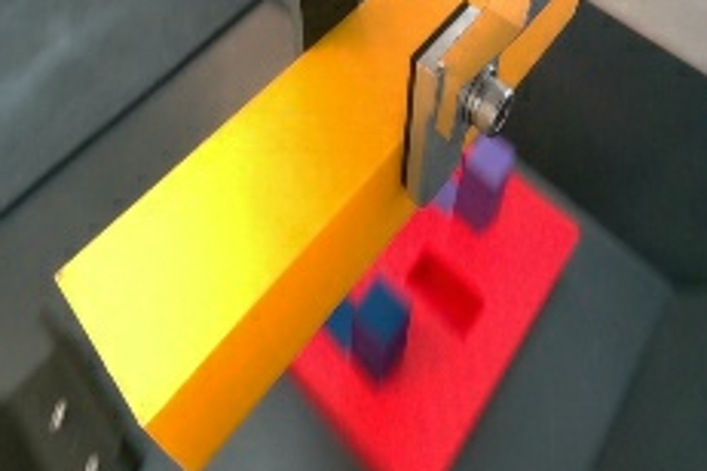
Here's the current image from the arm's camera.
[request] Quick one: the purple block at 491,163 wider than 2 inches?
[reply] No.
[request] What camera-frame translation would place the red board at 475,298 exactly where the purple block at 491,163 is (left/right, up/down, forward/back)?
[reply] Right by 0.2 inches, up by 3.2 inches, back by 0.9 inches.
